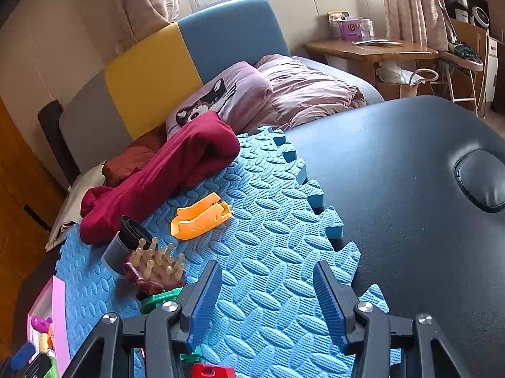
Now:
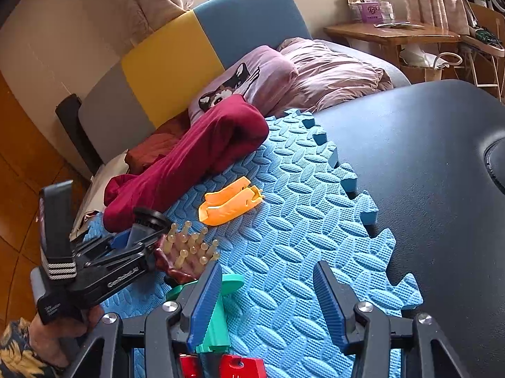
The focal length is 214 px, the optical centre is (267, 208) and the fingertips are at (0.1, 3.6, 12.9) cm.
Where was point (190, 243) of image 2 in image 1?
[157, 257]
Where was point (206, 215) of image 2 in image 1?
[177, 230]
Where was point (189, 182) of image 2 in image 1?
[162, 196]
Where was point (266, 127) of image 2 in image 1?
[237, 144]
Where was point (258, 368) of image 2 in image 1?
[229, 376]
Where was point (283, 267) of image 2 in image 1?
[250, 280]
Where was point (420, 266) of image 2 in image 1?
[385, 277]
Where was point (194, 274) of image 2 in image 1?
[162, 285]
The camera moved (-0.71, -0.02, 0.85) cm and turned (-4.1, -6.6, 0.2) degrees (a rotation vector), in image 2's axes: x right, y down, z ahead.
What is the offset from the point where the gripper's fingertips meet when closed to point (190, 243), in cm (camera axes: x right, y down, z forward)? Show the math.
Same point in image 1: (157, 257)
Lens distortion: too large to triangulate
Estimated depth ≈ 18.6 cm
Right of the camera ≈ -7.0 cm
Down from the camera ≈ 3.3 cm
Offset = (right, down, depth) - fingertips = (-7.0, 3.3, 18.6) - (0.1, 3.6, 12.9) = (-7.1, -0.3, 5.7) cm
Is that point where the fingertips would close? no
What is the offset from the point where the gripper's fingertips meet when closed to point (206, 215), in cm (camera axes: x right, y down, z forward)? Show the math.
Same point in image 1: (177, 230)
Lens distortion: small
Without the rotation = (177, 230) rotated by (4.1, 6.6, -0.2) degrees = (205, 214)
Shift in x = 205 - 206 = -1 px, too small to triangulate
Estimated depth ≈ 22.3 cm
Right of the camera ≈ -6.5 cm
Down from the camera ≈ 0.8 cm
Offset = (right, down, depth) - fingertips = (-6.5, 0.8, 22.3) - (0.1, 3.6, 12.9) = (-6.6, -2.8, 9.4) cm
Is that point where the fingertips would close? no
